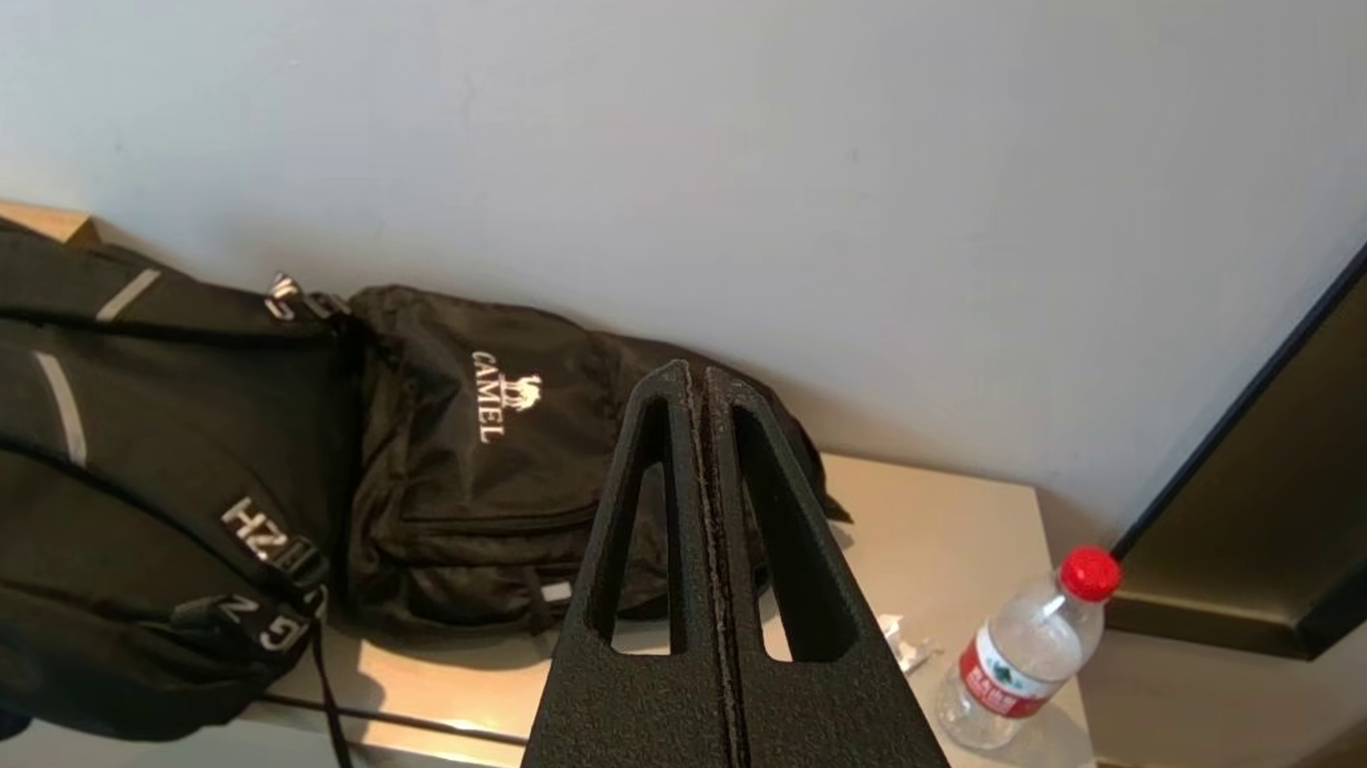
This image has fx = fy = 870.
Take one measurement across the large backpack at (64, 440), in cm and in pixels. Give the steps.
Actual size ≈ 31.0 cm
Opposite edges: (62, 722), (66, 247)
Apparent size = √((66 - 62)² + (722 - 247)²) = 475 px
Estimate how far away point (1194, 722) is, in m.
1.11
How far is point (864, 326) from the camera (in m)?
0.73
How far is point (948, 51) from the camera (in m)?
0.56
